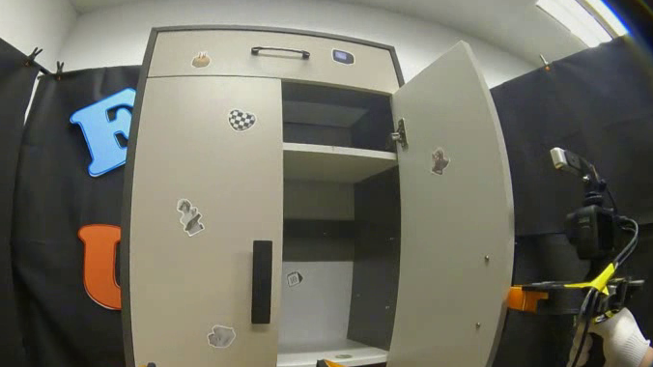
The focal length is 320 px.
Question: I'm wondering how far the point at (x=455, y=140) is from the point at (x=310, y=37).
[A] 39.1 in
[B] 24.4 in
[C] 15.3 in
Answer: C

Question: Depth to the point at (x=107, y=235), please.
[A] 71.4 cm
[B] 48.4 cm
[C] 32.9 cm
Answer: A

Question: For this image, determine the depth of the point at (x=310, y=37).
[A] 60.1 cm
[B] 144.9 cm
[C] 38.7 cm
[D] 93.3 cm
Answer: A

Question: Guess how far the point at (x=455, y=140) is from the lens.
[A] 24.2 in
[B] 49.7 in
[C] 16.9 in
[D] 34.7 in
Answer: C

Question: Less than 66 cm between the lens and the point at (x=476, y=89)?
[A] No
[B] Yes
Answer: B

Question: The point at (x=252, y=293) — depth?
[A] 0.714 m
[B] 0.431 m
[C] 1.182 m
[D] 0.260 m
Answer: B

